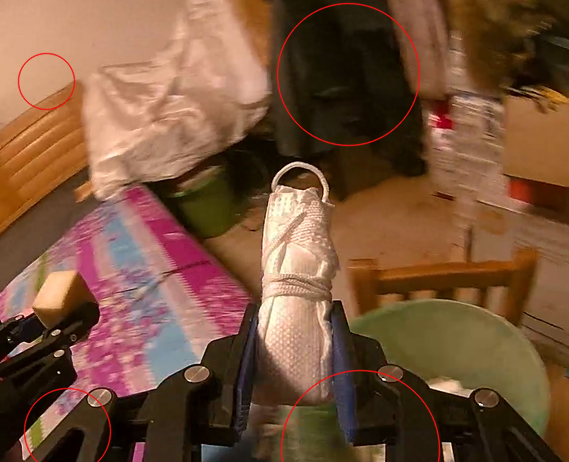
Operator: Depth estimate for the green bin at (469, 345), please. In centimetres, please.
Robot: 31.2 centimeters
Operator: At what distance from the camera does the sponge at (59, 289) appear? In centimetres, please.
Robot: 18.8 centimeters
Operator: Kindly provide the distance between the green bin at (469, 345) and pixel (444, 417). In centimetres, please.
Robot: 31.4 centimeters
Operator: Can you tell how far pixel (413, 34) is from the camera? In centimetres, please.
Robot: 89.8 centimeters
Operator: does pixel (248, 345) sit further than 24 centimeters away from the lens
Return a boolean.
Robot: False
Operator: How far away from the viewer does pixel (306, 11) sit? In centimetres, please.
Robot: 91.3 centimeters
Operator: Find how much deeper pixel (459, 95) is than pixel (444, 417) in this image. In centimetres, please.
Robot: 67.7 centimeters
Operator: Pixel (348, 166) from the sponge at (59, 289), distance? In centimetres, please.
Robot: 138.2 centimeters
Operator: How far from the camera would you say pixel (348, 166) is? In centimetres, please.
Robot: 145.2 centimeters
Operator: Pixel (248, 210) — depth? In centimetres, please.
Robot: 165.2 centimeters
